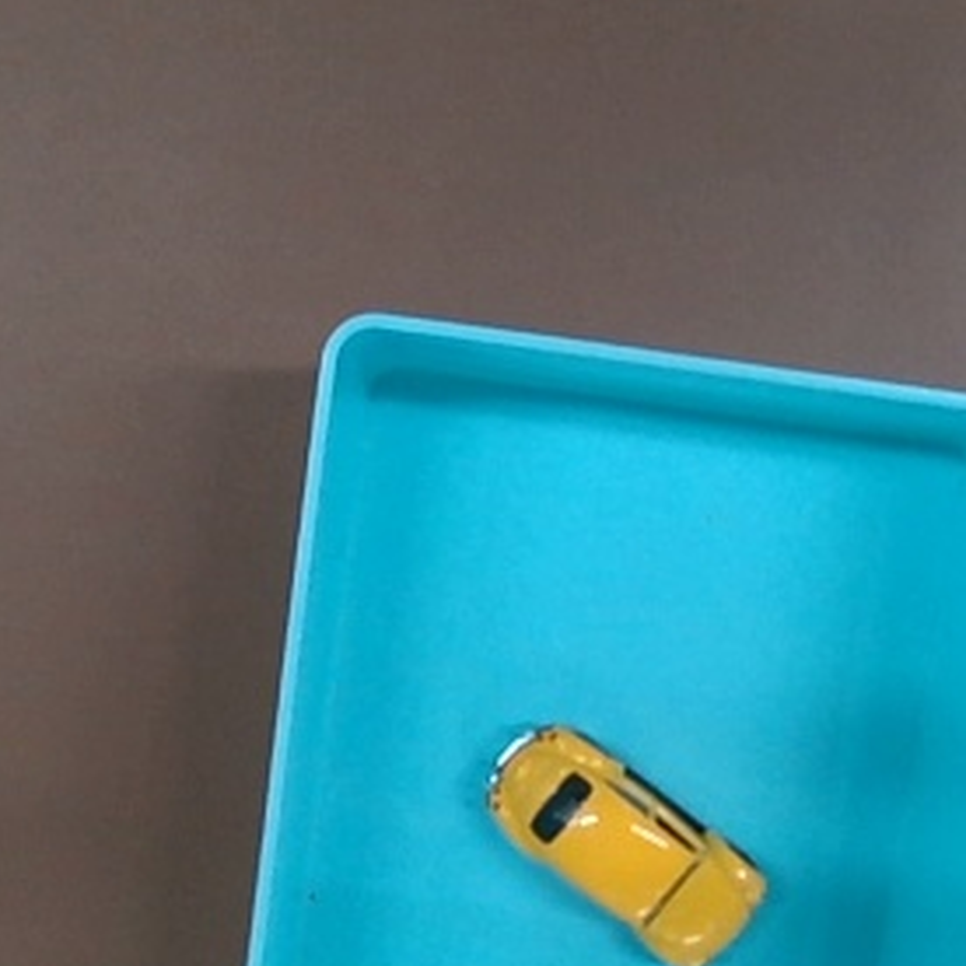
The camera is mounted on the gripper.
I'm curious how long the car at (572, 806) is. No need to be exact. Use a full sentence.
Answer: At full length, the car at (572, 806) measures close to 104mm.
Verify: width of the car at (572, 806) > 20mm?
Answer: Yes.
Tell me how far into the scene the car at (572, 806) sits, measured from the camera. No need to be exact. Use a full sentence.
Answer: The range from the camera to the car at (572, 806) is 469mm.
